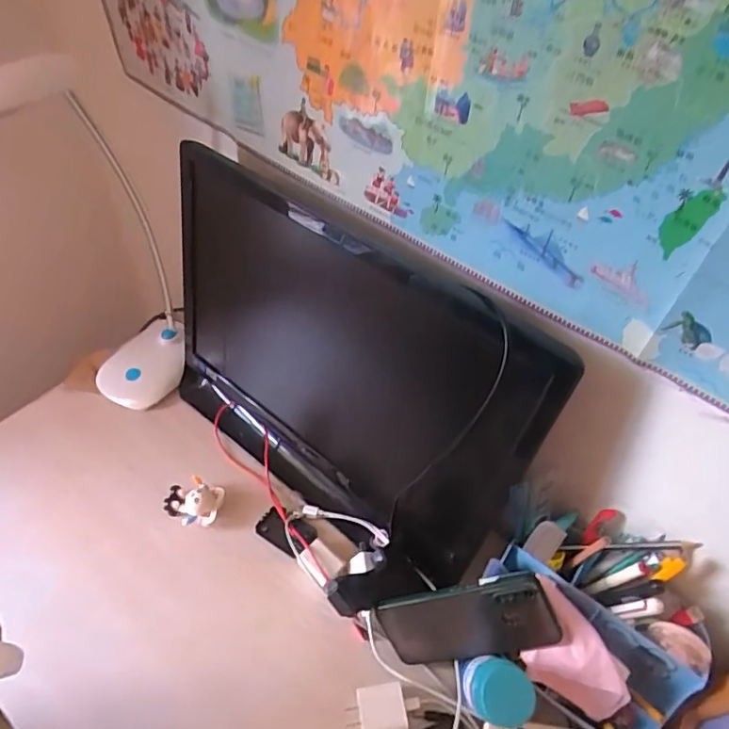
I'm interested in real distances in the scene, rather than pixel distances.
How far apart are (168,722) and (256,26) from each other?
615 millimetres

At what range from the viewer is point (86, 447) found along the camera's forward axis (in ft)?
2.192

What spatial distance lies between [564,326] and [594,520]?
220 millimetres

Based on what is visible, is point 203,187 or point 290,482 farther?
point 290,482

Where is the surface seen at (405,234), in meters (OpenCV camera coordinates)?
(0.035, -0.111, 0.472)

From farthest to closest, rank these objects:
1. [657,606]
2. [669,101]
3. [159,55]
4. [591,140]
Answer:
1. [159,55]
2. [657,606]
3. [591,140]
4. [669,101]

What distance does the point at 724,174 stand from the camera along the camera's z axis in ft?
1.002

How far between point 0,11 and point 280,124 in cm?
34.6

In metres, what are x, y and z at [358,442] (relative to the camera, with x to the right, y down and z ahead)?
(-0.008, 0.101, 0.717)

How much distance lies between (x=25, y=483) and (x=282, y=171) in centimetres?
47.1

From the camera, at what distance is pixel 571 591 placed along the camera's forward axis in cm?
52.5

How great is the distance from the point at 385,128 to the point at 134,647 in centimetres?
54.8

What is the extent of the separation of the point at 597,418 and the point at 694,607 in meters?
0.200

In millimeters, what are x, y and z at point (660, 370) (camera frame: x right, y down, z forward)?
(214, 4, 399)

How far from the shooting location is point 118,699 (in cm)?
52.8

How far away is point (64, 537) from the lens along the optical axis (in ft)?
2.037

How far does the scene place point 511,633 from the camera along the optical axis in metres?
0.506

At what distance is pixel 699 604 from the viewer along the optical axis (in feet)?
1.664

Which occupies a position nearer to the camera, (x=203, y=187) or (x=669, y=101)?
(x=669, y=101)

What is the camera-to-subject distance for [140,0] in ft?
1.661

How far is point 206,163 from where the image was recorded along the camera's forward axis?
1.712ft

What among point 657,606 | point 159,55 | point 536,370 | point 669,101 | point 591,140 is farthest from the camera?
point 159,55

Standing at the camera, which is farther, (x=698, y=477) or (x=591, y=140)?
(x=698, y=477)
